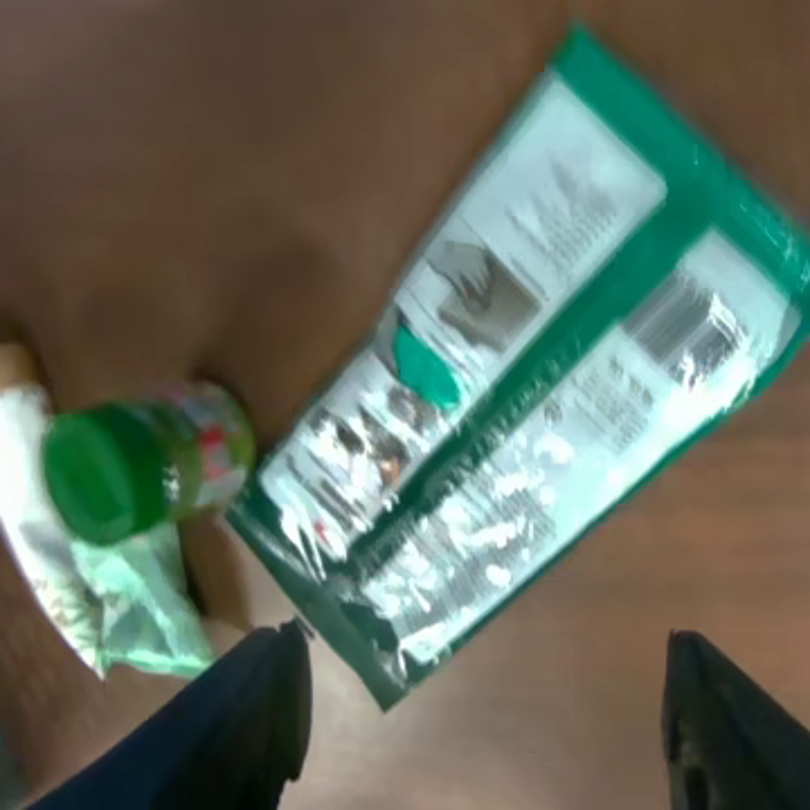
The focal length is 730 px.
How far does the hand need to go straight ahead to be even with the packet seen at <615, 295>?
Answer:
19.4 centimetres.
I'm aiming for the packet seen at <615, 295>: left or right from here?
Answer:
Right.
